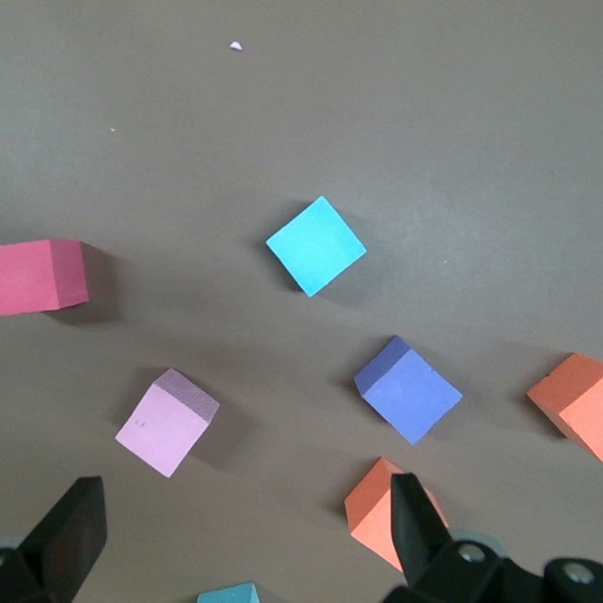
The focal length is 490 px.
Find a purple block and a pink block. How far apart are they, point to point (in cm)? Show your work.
Purple block: at (175, 411), depth: about 41.5 cm
Pink block: at (35, 275), depth: about 40.7 cm
Offset across the image: about 16.4 cm
Depth offset = 41.5 - 40.7 = 0.8 cm
Total distance = sqrt(offset across the image^2 + depth offset^2) = sqrt(16.4^2 + 0.8^2) = 16.4 cm
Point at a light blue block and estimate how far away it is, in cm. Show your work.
Pixel: (315, 245)
Opposite edges: (287, 269), (345, 222)
Span in pixels = sqrt((345 - 287)^2 + (269 - 222)^2) = 75 px
True span: about 6.0 cm
Distance from the camera = focal length * true span / span in pixels = 490 * 6.0 / 75 = 39.2 cm
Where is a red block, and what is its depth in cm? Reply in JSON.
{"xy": [586, 396], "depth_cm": 39.6}
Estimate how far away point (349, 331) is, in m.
0.46
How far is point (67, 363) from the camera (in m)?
0.48
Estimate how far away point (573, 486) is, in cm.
46.5
